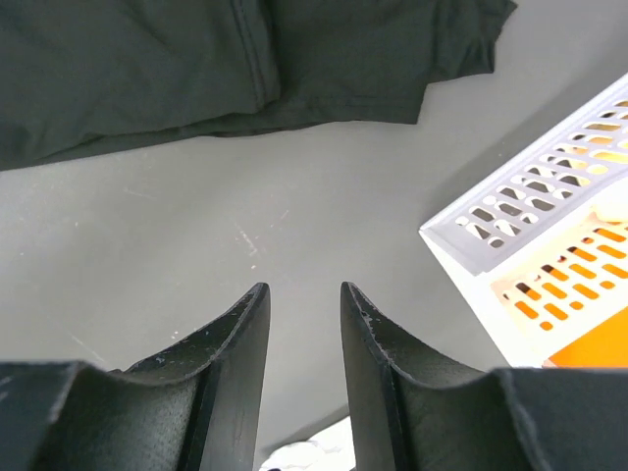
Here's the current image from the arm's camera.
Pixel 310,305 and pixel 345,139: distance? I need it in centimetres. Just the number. 13.4
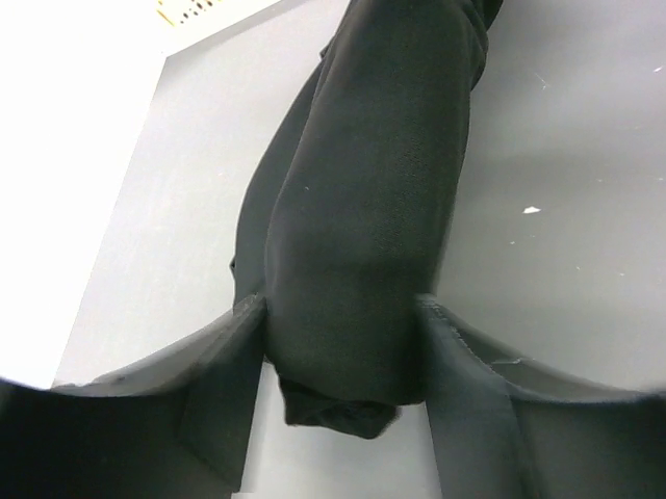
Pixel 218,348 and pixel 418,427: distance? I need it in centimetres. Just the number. 11.9
